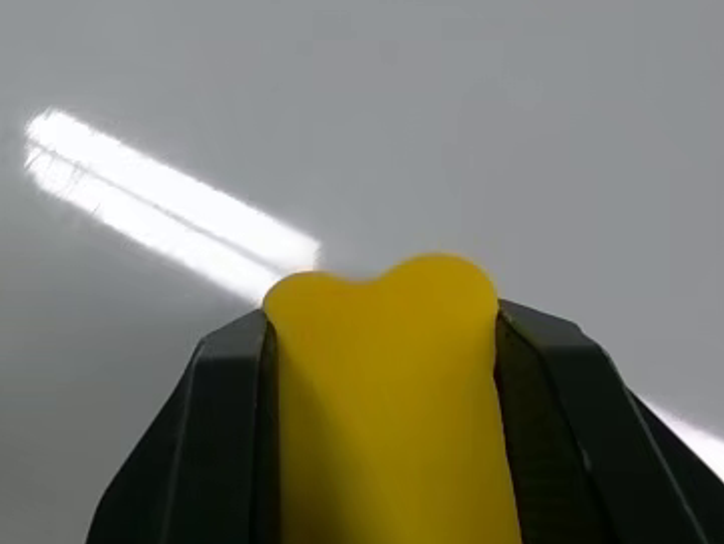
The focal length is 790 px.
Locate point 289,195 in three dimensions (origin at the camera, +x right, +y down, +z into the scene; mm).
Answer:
(-13, -14, 142)

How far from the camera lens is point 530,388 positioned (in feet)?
0.27

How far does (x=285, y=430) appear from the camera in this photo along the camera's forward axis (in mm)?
89

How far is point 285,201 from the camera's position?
5.59 inches

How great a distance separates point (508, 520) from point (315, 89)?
0.292ft

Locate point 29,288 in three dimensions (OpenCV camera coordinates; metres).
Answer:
(-0.061, 0.003, 0.140)

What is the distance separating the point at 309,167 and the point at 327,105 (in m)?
0.01

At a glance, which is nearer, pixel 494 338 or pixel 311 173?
pixel 494 338

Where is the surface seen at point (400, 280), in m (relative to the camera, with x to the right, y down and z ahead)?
(0.005, 0.001, 0.099)

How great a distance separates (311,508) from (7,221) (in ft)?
0.30

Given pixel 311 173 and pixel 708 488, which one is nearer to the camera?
pixel 708 488

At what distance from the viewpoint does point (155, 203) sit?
142mm

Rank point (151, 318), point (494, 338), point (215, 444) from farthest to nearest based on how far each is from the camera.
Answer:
point (151, 318) → point (494, 338) → point (215, 444)

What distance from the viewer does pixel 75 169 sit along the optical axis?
14.4 cm

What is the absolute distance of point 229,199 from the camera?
142 mm

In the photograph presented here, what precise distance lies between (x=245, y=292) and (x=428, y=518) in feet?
0.21

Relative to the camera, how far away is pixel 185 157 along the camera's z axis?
144 millimetres

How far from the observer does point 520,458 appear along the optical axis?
8.3 cm

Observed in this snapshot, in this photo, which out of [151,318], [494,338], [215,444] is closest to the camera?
[215,444]

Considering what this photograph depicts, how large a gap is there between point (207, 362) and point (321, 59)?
0.08 meters

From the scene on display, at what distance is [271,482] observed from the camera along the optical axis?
75 millimetres

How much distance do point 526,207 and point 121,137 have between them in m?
0.07
